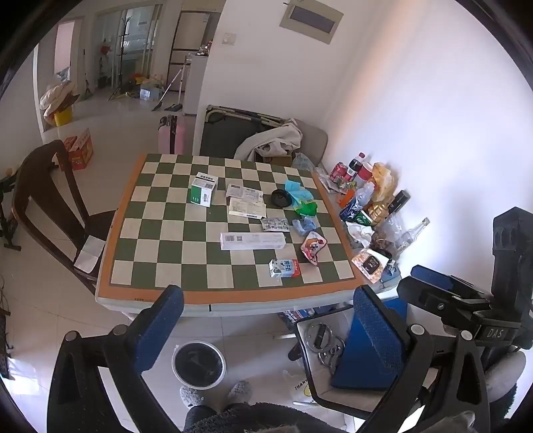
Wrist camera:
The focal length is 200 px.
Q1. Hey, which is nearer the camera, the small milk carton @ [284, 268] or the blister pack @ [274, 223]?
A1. small milk carton

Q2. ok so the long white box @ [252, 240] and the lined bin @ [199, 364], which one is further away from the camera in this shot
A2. lined bin

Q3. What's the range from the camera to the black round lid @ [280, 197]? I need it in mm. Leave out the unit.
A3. 875

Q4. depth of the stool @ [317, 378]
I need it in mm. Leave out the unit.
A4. 727

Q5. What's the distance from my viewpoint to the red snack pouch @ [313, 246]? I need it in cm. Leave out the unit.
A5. 74.7

